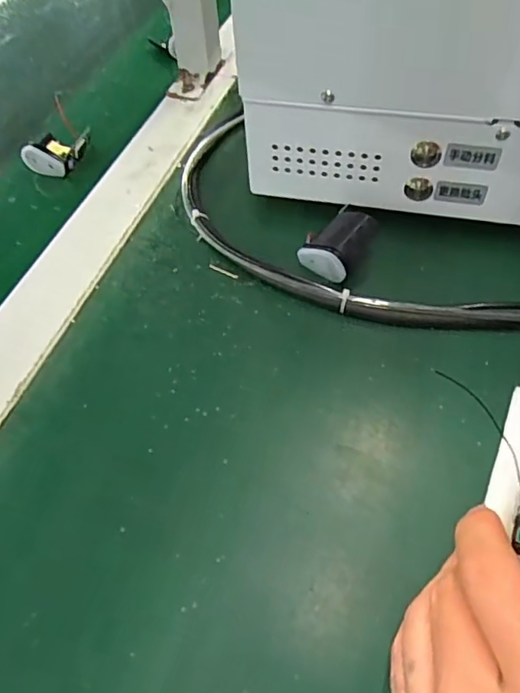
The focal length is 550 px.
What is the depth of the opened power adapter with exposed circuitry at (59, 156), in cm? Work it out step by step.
Edge pixels: (20, 153), (88, 144)
Real size ≈ 5.7 cm
Apparent size = √((88 - 20)² + (153 - 144)²) = 69 px
Distance = focal length × real size / apparent size = 550 × 5.7 / 69 = 45.4 cm
